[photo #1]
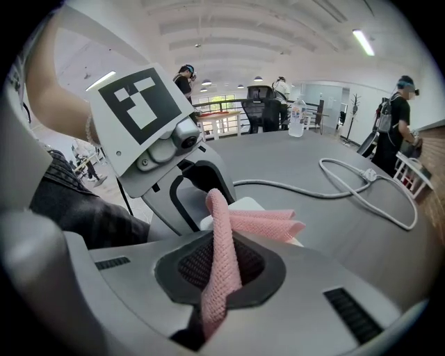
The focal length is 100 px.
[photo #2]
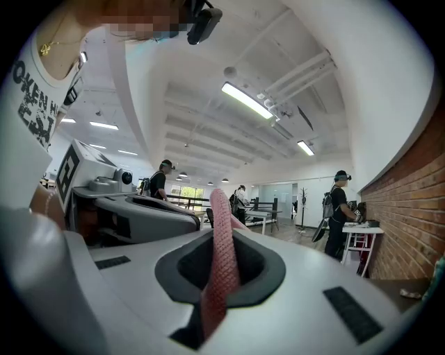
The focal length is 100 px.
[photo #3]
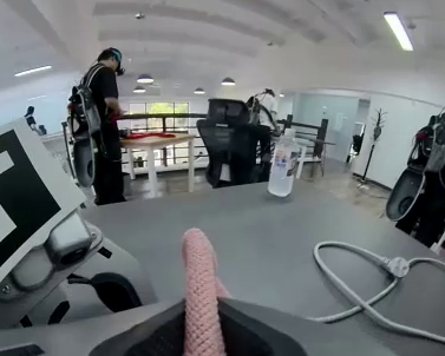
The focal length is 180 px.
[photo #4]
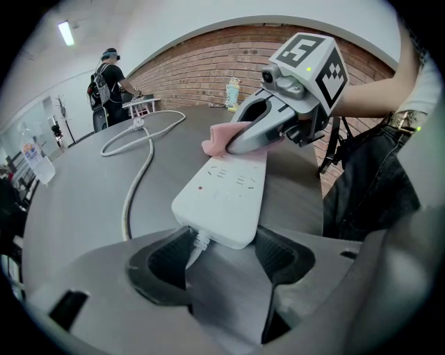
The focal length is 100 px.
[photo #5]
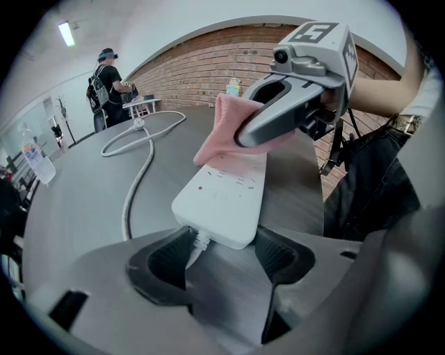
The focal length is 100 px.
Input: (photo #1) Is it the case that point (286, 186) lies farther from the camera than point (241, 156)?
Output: nope
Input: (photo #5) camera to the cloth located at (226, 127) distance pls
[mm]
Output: Roughly 93 mm from the viewpoint.
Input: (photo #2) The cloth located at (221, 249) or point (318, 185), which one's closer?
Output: The cloth located at (221, 249) is the nearer one.
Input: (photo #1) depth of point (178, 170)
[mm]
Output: I'd estimate 112 mm.
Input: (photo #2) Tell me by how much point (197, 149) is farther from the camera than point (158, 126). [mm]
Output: Depth difference is 2247 mm.
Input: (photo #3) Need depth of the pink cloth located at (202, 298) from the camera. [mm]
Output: It's about 76 mm away.
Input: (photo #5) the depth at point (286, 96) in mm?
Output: The camera is 80 mm from point (286, 96).
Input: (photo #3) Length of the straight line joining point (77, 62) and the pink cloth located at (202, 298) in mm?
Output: Best guess: 5755 mm.
